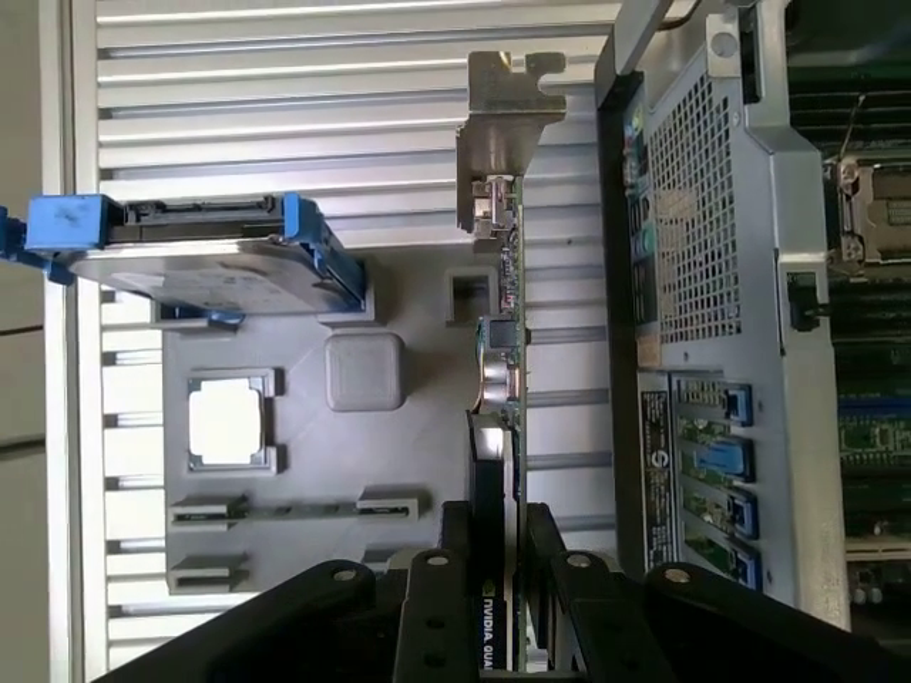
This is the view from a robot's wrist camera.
> How far is the square metal processor socket at (229, 401) from me, looking through this camera (cm)?
33.2 cm
> What's the actual width across the square metal processor socket at (229, 401) (cm)?
4.7 cm
